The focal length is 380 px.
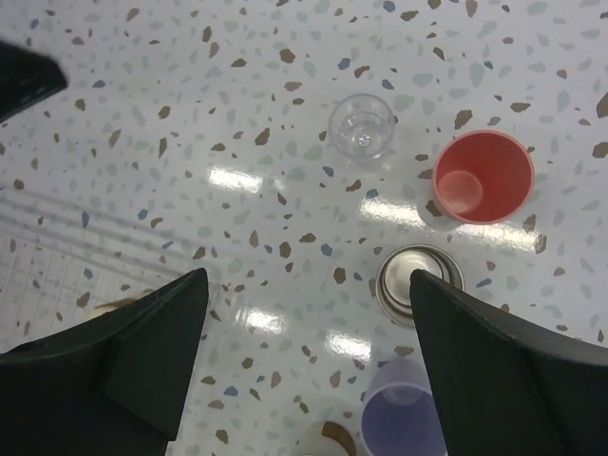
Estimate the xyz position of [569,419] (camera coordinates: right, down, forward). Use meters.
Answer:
(0.042, 0.030, 0.060)

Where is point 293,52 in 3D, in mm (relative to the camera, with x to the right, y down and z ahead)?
(-22, -218, 447)

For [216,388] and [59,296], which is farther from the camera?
[59,296]

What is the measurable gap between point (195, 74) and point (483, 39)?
1.123ft

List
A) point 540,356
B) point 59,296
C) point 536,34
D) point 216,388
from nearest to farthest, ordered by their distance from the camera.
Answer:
point 540,356, point 536,34, point 216,388, point 59,296

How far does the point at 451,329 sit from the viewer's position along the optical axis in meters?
0.105

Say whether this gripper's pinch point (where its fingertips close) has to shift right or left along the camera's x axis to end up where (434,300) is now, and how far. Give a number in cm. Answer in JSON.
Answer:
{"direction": "right", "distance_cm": 4.1}

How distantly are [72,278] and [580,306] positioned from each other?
24.22 inches

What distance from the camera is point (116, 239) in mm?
491

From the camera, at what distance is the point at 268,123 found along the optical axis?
451 millimetres

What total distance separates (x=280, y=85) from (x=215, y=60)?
0.312 ft

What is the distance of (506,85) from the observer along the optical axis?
39.8 centimetres

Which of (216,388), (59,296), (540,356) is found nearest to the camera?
(540,356)

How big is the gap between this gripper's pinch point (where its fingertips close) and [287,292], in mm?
299

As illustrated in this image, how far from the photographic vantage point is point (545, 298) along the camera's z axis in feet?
1.269

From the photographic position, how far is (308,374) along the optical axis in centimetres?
43.6

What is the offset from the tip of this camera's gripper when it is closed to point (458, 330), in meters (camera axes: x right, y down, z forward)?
(0.041, 0.008, -0.049)

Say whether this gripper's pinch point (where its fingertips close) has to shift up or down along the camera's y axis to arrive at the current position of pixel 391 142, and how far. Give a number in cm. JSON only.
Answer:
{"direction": "up", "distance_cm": 12.0}

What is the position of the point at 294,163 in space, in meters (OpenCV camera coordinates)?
(-0.021, -0.083, 0.444)

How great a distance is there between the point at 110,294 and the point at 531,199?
521 mm

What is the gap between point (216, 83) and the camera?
1.530ft

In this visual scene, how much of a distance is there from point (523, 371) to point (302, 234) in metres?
0.374

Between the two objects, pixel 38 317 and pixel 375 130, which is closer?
pixel 375 130

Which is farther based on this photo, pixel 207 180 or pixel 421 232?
pixel 207 180

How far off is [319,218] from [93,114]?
34.4cm

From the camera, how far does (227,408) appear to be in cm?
45.5

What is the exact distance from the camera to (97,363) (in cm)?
7.4
